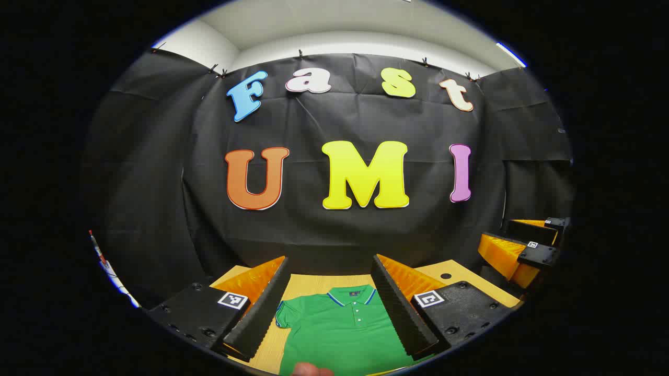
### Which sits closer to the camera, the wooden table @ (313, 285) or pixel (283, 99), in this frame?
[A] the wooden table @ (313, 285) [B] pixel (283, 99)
[A]

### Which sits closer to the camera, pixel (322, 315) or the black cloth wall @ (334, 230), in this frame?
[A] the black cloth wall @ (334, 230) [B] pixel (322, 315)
[B]

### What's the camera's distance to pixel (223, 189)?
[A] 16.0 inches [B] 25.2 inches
[B]

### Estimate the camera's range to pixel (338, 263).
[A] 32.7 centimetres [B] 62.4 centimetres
[B]

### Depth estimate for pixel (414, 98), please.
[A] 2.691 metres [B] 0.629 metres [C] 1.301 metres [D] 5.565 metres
[B]

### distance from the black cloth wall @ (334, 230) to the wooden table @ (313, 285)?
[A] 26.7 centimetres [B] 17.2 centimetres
[A]

